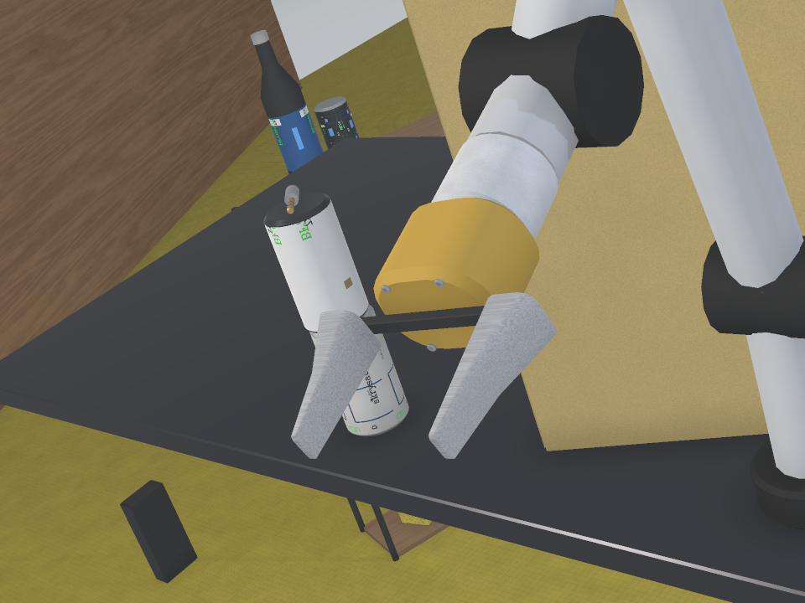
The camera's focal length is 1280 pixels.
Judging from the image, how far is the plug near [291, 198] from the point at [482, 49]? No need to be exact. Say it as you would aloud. Forty-nine centimetres.
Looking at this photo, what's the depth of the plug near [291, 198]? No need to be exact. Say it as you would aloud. One hundred nineteen centimetres.
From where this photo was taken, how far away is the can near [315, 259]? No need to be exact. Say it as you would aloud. One hundred eighteen centimetres.
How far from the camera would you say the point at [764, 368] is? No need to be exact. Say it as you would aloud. Ninety-one centimetres.
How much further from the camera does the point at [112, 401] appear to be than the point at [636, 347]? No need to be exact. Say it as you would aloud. Forty-seven centimetres.
